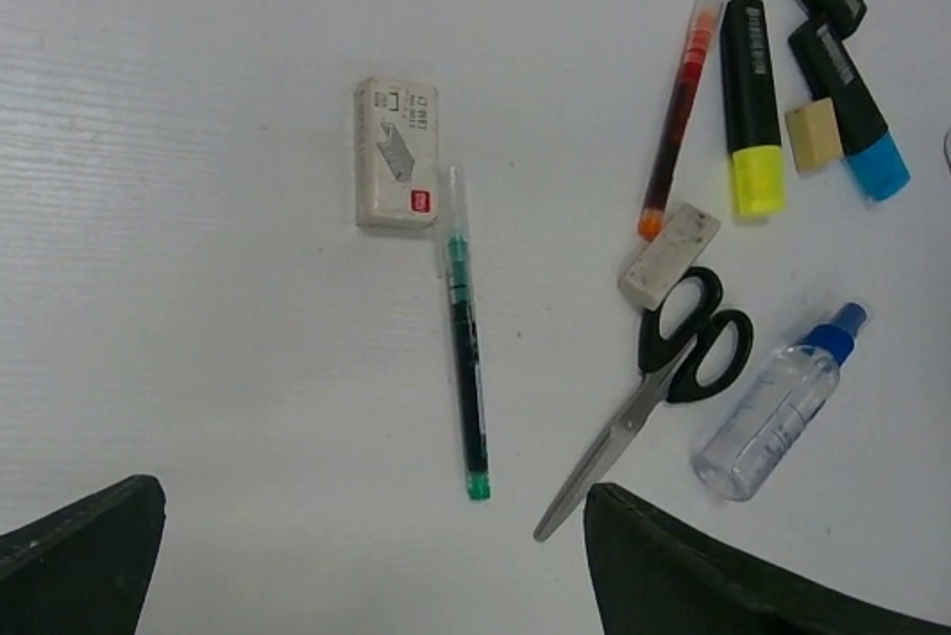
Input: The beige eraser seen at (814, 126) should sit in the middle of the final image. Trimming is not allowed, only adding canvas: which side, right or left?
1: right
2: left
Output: 1
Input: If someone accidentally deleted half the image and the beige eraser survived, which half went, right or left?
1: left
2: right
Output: 1
